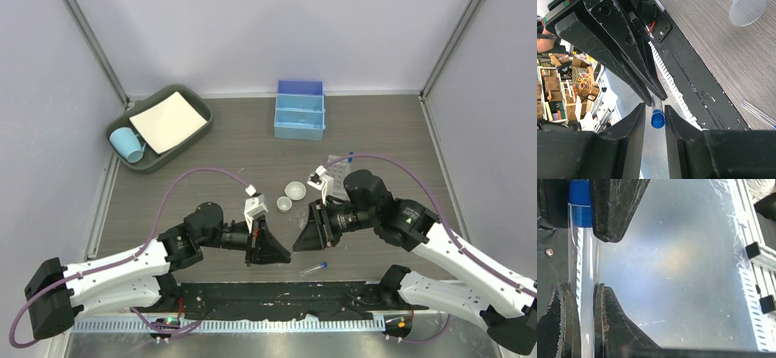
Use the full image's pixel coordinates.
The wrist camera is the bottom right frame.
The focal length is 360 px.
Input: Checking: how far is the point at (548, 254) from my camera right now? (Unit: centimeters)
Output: 39.3 centimeters
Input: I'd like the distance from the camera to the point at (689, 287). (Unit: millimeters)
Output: 562 millimeters
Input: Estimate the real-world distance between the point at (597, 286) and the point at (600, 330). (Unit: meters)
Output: 0.044 meters
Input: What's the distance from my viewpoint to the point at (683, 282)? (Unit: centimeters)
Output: 55.7 centimeters
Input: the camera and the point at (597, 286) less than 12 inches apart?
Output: Yes
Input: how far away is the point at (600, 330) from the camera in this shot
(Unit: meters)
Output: 0.094 meters
